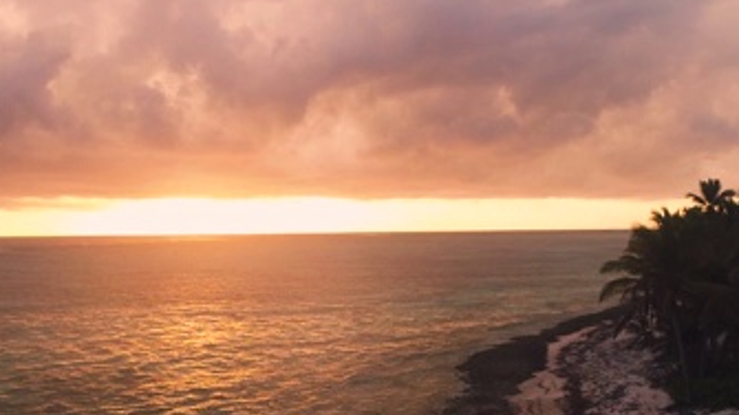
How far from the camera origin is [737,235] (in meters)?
47.6

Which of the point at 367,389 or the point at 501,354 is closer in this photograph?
the point at 367,389

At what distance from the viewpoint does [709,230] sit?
5678cm

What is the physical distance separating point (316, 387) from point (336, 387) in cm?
160

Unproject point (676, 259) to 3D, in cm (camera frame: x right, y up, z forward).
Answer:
(2039, -348, 5638)

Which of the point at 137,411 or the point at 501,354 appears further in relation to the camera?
the point at 501,354

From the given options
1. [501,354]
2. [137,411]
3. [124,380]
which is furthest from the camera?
[501,354]

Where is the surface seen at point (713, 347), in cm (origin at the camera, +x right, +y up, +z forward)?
(2407, -990, 5965)

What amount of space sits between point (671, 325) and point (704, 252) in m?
8.72

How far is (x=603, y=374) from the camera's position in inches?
2593

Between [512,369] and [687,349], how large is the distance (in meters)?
14.4

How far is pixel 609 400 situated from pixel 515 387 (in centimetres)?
852

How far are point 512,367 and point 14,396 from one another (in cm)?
4128

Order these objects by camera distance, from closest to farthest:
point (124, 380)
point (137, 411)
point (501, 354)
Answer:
point (137, 411)
point (124, 380)
point (501, 354)

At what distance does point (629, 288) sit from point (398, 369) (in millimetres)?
21334

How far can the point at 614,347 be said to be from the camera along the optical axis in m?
78.8

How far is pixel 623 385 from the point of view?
2384 inches

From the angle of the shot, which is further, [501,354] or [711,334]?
[501,354]

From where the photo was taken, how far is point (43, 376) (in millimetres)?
66651

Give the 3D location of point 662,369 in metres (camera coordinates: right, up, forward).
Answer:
(22.34, -12.50, 64.63)

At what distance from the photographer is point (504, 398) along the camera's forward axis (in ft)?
194

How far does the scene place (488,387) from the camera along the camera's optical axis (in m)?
63.0

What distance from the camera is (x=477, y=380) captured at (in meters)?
65.7
